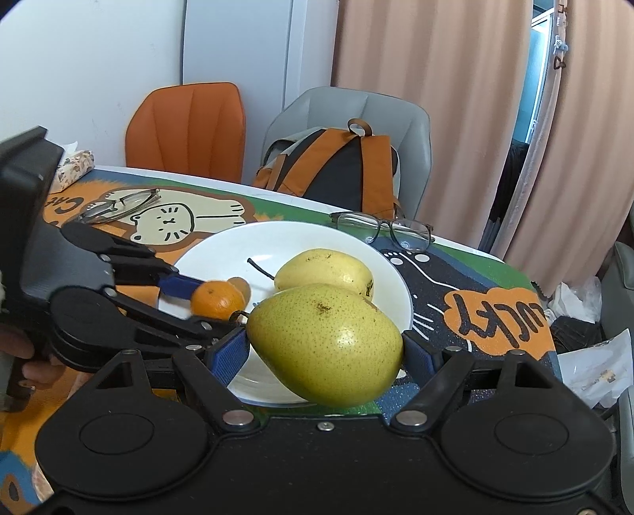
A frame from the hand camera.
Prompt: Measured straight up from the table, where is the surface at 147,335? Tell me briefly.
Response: The surface at 147,335 is 3.4 inches above the table.

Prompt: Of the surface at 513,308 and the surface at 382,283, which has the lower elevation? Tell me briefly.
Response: Of the surface at 513,308 and the surface at 382,283, the surface at 513,308 is lower.

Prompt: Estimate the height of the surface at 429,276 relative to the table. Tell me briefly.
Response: Measured up from the table, the surface at 429,276 is at 0.0 inches.

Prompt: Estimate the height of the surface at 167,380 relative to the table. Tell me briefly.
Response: The surface at 167,380 is 4.7 inches above the table.

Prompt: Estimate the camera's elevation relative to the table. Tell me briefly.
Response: The lens's height over the table is 7.8 inches.

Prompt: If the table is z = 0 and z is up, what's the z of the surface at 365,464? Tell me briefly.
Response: Measured up from the table, the surface at 365,464 is at 5.6 inches.

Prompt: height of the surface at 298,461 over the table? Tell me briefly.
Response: Measured up from the table, the surface at 298,461 is at 5.6 inches.

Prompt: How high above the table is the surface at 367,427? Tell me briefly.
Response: Relative to the table, the height of the surface at 367,427 is 5.5 inches.

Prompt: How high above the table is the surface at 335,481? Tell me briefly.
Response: Relative to the table, the height of the surface at 335,481 is 5.7 inches.

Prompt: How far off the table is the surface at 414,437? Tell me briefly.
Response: Relative to the table, the height of the surface at 414,437 is 5.6 inches.

